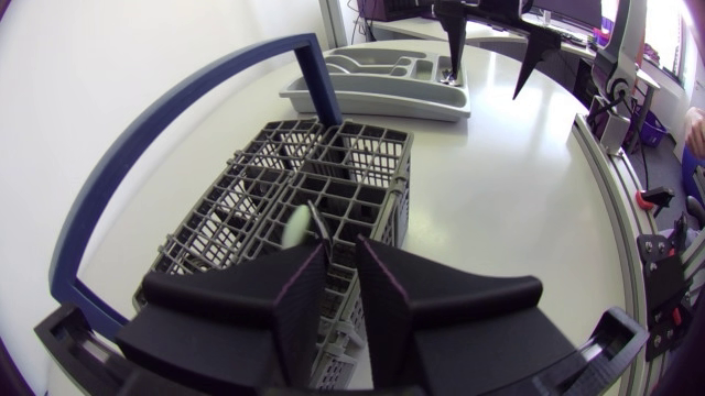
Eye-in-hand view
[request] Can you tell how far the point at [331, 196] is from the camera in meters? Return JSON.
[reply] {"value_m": 0.159}
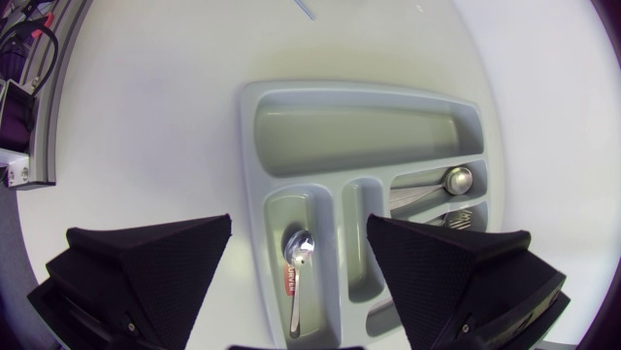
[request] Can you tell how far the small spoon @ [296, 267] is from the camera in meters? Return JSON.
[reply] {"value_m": 0.201}
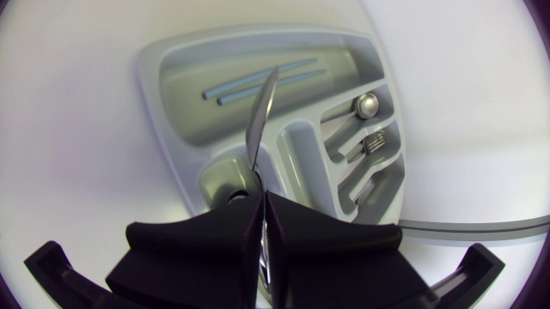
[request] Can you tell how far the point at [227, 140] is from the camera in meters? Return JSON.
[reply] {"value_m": 0.132}
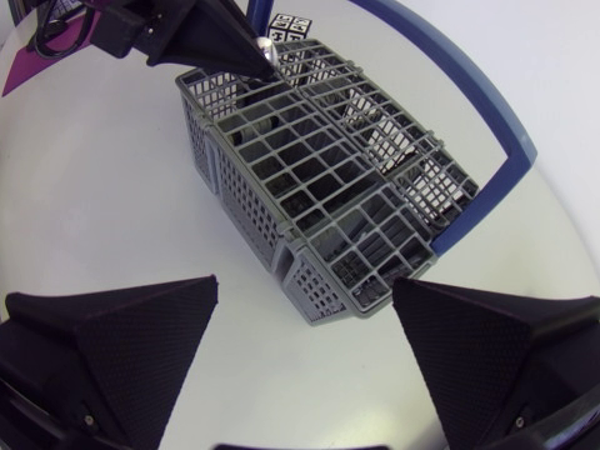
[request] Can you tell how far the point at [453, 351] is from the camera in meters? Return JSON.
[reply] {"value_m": 0.069}
